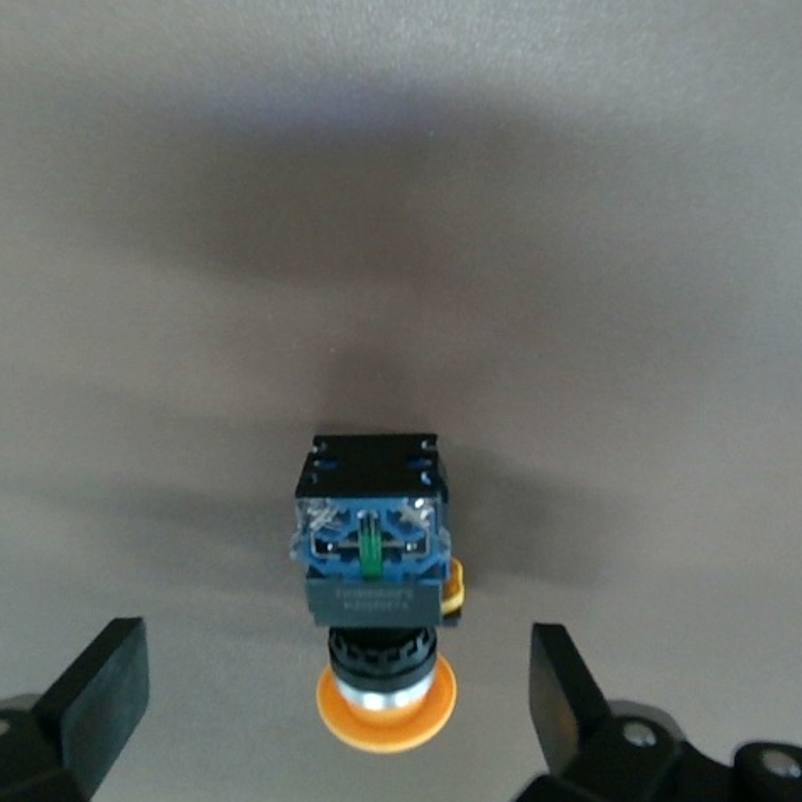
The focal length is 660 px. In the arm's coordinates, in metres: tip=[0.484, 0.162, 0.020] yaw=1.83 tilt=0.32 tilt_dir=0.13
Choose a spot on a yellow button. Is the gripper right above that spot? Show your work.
Yellow button: at (372, 581)
Where the gripper would land: (345, 632)
Offset right in the image: about 0.008 m
Offset up in the image: about 0.021 m
Image right, in the arm's axes = (cos(yaw), sin(yaw)) = (cos(1.83), sin(1.83)) = (-0.256, 0.967)
Image up, in the arm's axes = (-sin(yaw), cos(yaw)) = (-0.967, -0.256)
Move = offset right * image right + offset up * image up = 0.008 * (-0.256, 0.967) + 0.021 * (-0.967, -0.256) = (-0.022, 0.002) m
Goal = tip + move = (0.484, 0.162) + (-0.022, 0.002) = (0.462, 0.164) m
Distance to move = sqrt((-0.022)^2 + 0.002^2) = 0.022 m
Lined up (within 0.02 m)? 0.022 >= 0.02, so no
